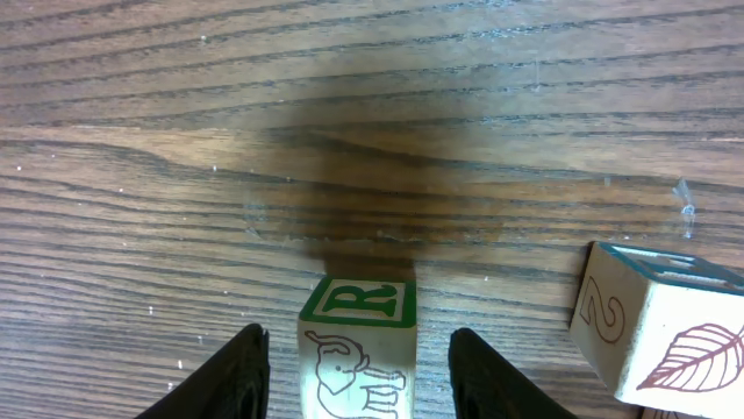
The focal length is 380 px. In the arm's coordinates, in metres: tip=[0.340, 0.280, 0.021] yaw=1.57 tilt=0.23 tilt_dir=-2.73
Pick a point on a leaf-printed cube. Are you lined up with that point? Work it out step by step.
Leaf-printed cube: pixel (657, 325)
Going straight down, the gripper lands at: (367, 346)
Offset right in the image: about 0.064 m
Offset up in the image: about 0.012 m
Image right, in the arm's axes = (cos(yaw), sin(yaw)) = (cos(1.57), sin(1.57)) = (0.001, 1.000)
Image up, in the arm's axes = (-sin(yaw), cos(yaw)) = (-1.000, 0.001)
Move = offset right * image right + offset up * image up = 0.064 * (0.001, 1.000) + 0.012 * (-1.000, 0.001) = (-0.012, 0.064) m
Goal = tip + move = (0.340, 0.280) + (-0.012, 0.064) = (0.328, 0.344) m
Distance to move = sqrt((-0.012)^2 + 0.064^2) = 0.065 m
Lined up (within 0.02 m)? 0.065 >= 0.02, so no
